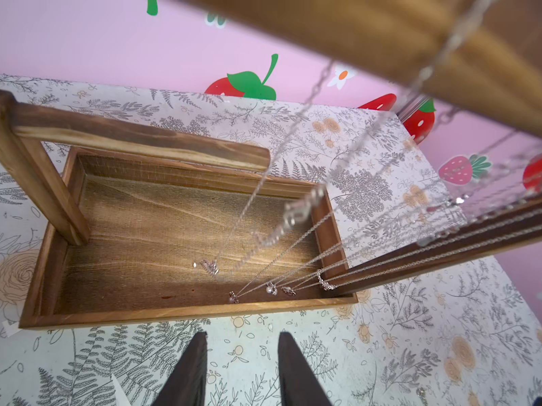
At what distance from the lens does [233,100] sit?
384 millimetres

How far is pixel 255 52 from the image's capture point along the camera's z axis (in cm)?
36.6

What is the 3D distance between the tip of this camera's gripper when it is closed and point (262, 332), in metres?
0.160

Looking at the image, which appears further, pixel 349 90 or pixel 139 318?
pixel 349 90

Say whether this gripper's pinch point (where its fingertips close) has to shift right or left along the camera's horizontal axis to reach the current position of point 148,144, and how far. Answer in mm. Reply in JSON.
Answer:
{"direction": "left", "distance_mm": 54}

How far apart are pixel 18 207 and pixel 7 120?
0.163 meters

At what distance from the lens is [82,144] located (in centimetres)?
10.2

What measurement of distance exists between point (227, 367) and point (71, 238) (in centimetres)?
17.8

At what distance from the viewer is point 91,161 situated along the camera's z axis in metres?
0.210

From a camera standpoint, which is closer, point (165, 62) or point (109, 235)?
point (109, 235)

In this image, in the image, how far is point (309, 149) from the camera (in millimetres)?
409

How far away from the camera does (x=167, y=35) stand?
0.296 meters

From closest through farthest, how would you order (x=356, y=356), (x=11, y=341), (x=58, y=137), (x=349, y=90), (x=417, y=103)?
(x=58, y=137)
(x=11, y=341)
(x=356, y=356)
(x=349, y=90)
(x=417, y=103)

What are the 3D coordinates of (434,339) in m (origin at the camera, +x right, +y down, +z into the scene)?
(0.222, 0.176, 0.331)

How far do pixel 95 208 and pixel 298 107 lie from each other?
37.6 centimetres

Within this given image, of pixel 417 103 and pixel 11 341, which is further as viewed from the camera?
pixel 417 103

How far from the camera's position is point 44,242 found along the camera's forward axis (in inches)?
6.23

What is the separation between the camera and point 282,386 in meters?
0.079

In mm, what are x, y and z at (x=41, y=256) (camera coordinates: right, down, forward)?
(-174, 38, 154)

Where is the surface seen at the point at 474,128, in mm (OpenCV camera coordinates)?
(437, -150, 548)

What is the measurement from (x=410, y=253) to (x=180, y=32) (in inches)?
14.11

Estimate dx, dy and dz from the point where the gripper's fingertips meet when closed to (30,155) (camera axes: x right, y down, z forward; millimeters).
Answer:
(-114, -77, 13)

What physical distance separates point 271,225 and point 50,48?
1.096 ft

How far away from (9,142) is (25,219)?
0.488 ft

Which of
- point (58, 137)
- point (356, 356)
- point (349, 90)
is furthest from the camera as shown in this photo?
point (349, 90)

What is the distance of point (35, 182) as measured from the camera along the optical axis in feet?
0.385

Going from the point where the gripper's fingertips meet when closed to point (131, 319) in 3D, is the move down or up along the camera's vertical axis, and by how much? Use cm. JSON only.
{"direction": "down", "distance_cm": 3.1}
